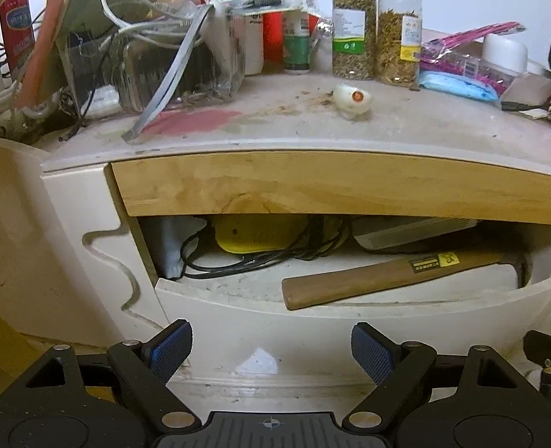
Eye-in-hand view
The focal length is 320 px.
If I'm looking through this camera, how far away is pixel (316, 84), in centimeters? 34.8 cm
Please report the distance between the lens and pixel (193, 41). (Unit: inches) 8.6 in
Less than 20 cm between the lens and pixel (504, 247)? No
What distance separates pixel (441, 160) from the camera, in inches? 7.6 in
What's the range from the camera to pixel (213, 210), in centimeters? 23.3 cm
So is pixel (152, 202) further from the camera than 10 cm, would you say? Yes
